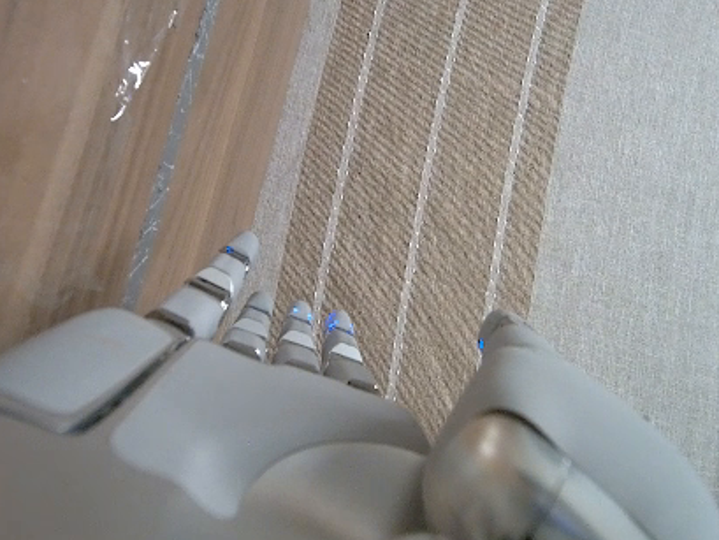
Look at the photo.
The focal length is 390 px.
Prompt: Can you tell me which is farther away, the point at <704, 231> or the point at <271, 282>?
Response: the point at <704, 231>

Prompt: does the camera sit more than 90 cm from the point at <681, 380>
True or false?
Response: false

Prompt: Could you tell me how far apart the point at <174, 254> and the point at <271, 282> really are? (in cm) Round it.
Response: around 20 cm

